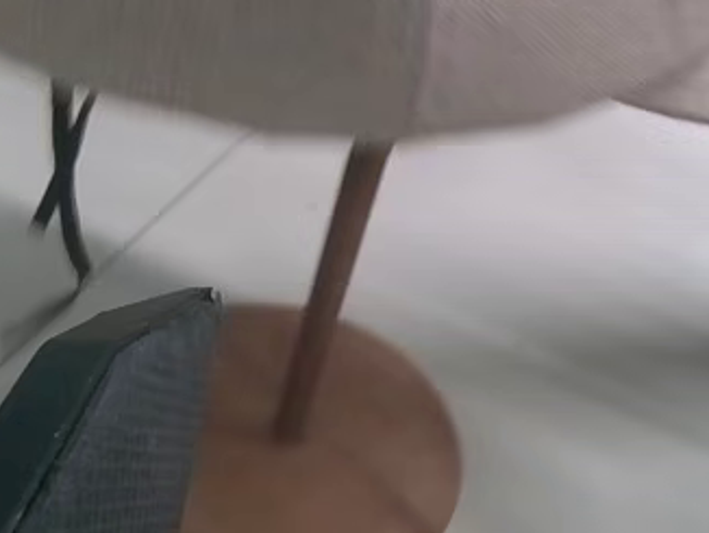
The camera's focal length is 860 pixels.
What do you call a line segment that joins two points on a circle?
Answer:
A chord
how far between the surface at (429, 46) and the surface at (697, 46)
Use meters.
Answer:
Measured in 3D, the distance from the surface at (429, 46) to the surface at (697, 46) is 0.081 metres.
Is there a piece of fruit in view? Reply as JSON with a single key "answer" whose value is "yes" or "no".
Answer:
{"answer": "no"}
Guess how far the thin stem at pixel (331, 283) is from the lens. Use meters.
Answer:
The thin stem at pixel (331, 283) sits 0.275 metres from the camera.
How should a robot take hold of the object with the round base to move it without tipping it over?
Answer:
Grip the pole and keep it upright
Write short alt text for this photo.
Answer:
Brown pole on a round base, pale floor
